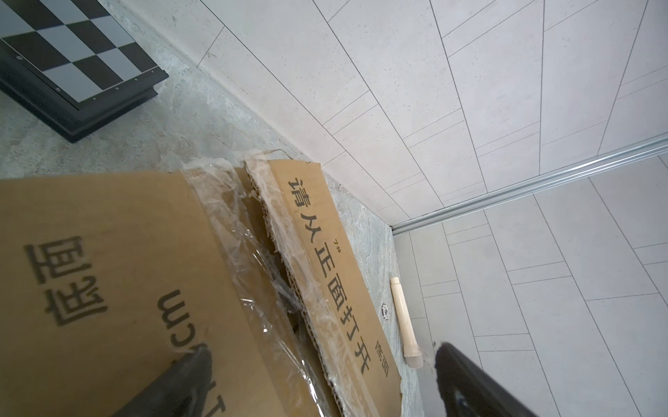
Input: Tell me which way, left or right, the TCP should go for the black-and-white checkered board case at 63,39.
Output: Pretty sure it's left.
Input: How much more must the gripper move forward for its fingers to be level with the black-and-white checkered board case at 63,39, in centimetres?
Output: Approximately 20.9 centimetres.
